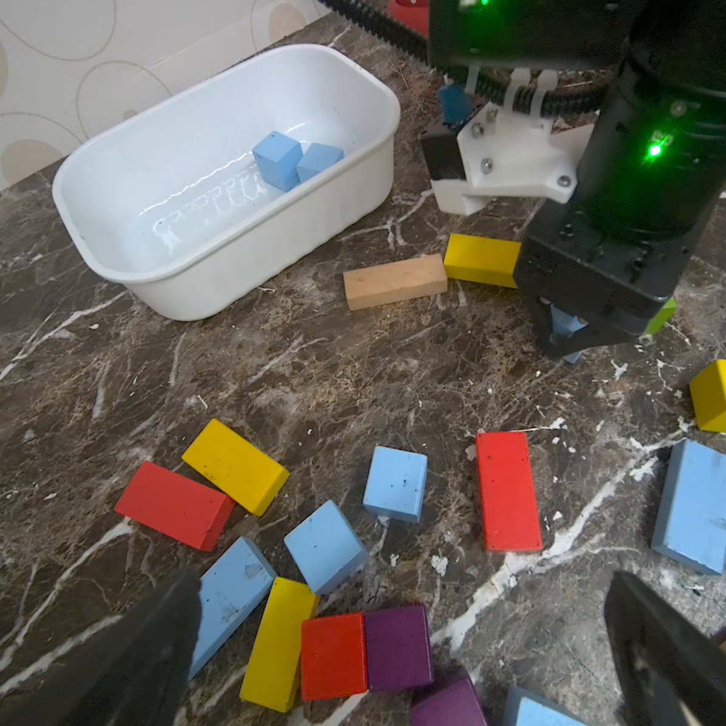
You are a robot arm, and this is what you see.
**How far to the left or right of where the gripper is pointing is the blue bar located at (228,590) in m? Answer in JSON. Use signs: + is left.**
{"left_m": 0.091}

**Find the left/right offset of the white tub located at (178,194) relative to the tips of the gripper. Use m. Answer in JSON. Positive means left.**
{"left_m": 0.203}

**Given the gripper's current pointing direction, how far ahead of the fingertips is the blue bar located at (228,590) in m? Answer in JSON.**
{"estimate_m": 0.076}

